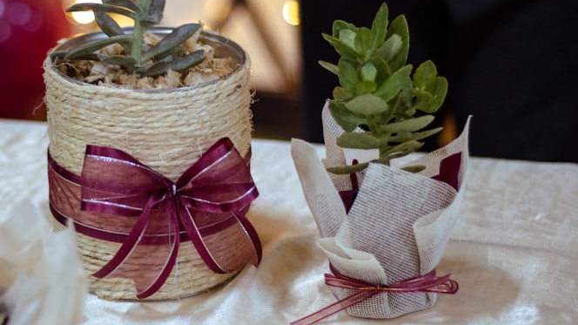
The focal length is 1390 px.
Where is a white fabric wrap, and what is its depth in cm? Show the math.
Position in the image: (381, 217)
Endpoints: (322, 112), (430, 306)
Span in pixels = sqrt((430 - 322)^2 + (306 - 112)^2) = 222 px
Real span: about 10.5 cm
Depth = focal length * real span / span in pixels = 1390 * 10.5 / 222 = 65.7 cm
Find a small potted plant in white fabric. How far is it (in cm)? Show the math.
Position in the image: (382, 177)
Endpoints: (382, 4), (385, 315)
Span in pixels = sqrt((385 - 382)^2 + (315 - 4)^2) = 311 px
Real span: about 14.8 cm
Depth = focal length * real span / span in pixels = 1390 * 14.8 / 311 = 66.1 cm
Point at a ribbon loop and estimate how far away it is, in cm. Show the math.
Position in the image: (161, 211)
Endpoints: (51, 204), (250, 223)
Span in pixels = sqrt((250 - 51)^2 + (223 - 204)^2) = 200 px
Real span: about 9.8 cm
Depth = focal length * real span / span in pixels = 1390 * 9.8 / 200 = 68.1 cm
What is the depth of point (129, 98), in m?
0.660
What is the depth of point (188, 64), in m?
0.675
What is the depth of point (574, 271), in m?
0.716
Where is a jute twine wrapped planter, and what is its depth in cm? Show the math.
Position in the image: (154, 145)
Endpoints: (149, 297), (204, 30)
Span in pixels = sqrt((204 - 149)^2 + (297 - 30)^2) = 273 px
Real span: about 13.2 cm
Depth = focal length * real span / span in pixels = 1390 * 13.2 / 273 = 67.2 cm
